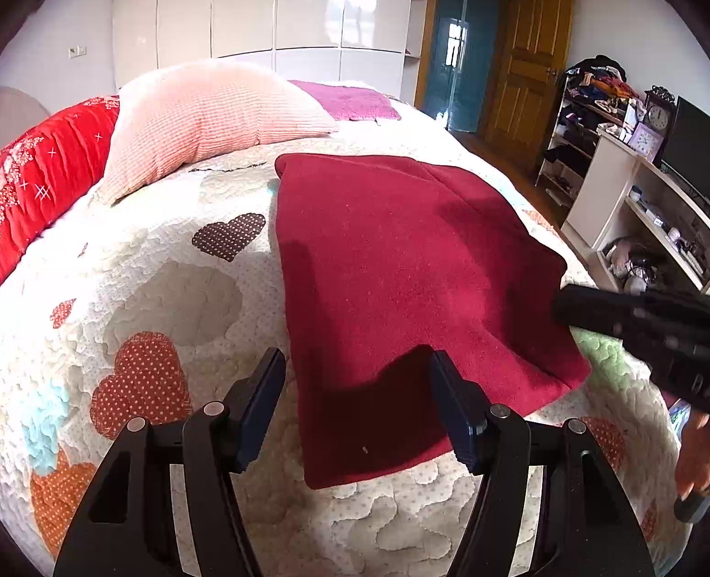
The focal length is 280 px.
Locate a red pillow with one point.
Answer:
(44,172)

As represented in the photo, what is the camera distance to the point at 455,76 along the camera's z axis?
7.213 feet

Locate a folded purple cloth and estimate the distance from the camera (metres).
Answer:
(350, 101), 0.594 metres

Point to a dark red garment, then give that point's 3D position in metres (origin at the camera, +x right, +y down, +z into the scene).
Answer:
[395, 272], at (0.022, -0.009, 0.153)

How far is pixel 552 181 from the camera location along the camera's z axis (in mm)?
1597

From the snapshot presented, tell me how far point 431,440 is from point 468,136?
10.569ft

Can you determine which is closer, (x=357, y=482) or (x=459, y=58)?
(x=357, y=482)

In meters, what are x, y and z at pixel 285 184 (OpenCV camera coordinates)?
(-0.056, -0.084, 0.214)

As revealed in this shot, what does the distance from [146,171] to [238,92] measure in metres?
0.185

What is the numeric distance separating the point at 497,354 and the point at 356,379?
75 mm

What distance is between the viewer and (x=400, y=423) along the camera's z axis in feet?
0.374

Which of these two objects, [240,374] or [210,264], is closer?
[240,374]

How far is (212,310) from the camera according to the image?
0.645ft

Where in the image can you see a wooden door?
[528,62]

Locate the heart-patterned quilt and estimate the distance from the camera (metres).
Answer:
[144, 282], 0.210 metres

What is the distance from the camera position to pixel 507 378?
0.126m

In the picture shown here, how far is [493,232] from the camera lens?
0.580ft

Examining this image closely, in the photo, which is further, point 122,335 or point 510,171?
point 510,171

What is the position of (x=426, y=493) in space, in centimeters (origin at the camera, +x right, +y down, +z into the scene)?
(3.8, 11.1, 11.9)

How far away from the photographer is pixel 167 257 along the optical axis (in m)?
0.234

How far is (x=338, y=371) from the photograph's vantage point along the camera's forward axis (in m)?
0.128

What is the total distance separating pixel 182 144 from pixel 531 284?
456 mm

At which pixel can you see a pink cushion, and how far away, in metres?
(213,121), 0.334 metres
